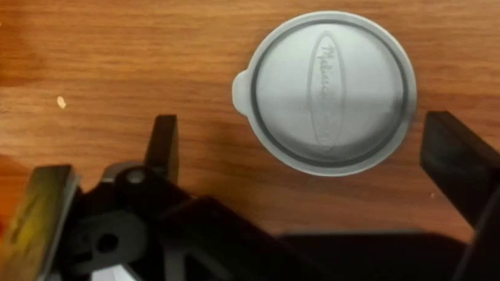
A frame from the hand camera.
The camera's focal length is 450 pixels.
Query: how wide is the lid near (x=323, y=89), more than 3 cm? Reply YES or NO.
Result: YES
Query: distance from camera to the lid near (x=323, y=89)? Reply in plain English.
Result: The depth at the lid near (x=323, y=89) is 17.9 cm.
